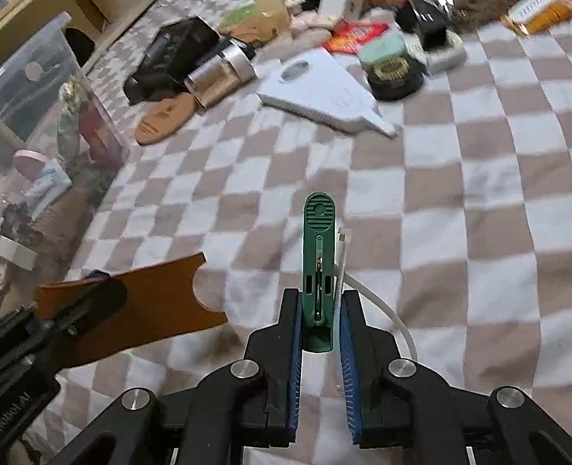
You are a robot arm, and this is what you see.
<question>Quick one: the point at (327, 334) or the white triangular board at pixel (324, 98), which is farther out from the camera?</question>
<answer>white triangular board at pixel (324, 98)</answer>
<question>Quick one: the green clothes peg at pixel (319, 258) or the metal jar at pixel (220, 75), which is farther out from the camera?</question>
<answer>metal jar</answer>
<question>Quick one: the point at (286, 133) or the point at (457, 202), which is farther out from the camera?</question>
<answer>point at (286, 133)</answer>
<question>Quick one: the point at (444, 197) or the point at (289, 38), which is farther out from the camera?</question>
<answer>point at (289, 38)</answer>
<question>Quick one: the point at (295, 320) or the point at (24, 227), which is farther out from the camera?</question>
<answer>point at (24, 227)</answer>
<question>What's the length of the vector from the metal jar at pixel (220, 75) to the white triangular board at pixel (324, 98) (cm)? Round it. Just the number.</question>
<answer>18</answer>
